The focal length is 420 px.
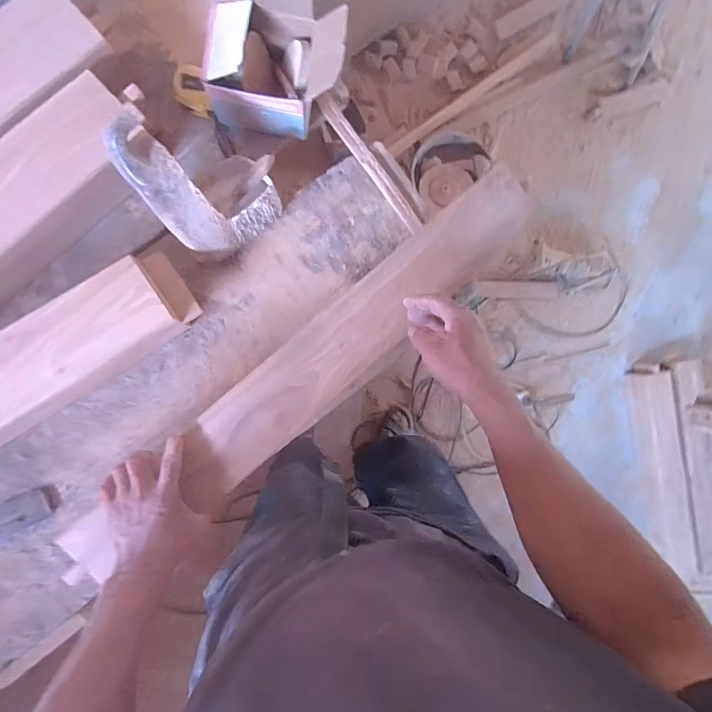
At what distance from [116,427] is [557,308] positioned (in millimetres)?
1447

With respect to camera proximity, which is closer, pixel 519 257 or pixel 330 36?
pixel 330 36

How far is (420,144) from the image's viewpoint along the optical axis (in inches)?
53.95

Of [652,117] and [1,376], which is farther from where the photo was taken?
[652,117]

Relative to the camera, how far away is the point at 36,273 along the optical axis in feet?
1.947

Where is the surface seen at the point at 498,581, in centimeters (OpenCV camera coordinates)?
(12.4, 19.6, 36.7)

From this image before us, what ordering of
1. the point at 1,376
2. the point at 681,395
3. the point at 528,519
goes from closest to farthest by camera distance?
1. the point at 528,519
2. the point at 1,376
3. the point at 681,395

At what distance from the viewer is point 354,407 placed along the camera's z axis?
143.1 centimetres

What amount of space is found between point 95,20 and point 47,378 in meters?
0.469

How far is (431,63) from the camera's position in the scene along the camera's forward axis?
53.97 inches

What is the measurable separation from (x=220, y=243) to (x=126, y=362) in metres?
0.228

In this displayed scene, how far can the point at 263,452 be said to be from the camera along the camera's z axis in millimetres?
547

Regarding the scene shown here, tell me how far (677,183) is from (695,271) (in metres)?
0.353

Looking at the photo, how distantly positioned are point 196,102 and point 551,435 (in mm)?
1466

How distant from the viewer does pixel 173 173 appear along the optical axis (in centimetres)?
48.0

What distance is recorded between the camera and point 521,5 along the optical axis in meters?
1.432

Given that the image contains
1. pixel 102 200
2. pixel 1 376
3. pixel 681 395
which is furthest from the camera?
pixel 681 395

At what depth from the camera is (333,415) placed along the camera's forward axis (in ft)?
4.680

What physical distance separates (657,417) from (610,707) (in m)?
1.545

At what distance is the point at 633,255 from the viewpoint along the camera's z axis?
1.526 m

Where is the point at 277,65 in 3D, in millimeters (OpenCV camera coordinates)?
(-116, -431, 626)

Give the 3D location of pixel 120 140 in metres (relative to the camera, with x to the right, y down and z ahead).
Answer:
(-0.248, -0.226, 0.443)

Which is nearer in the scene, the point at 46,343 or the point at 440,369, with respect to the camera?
the point at 440,369
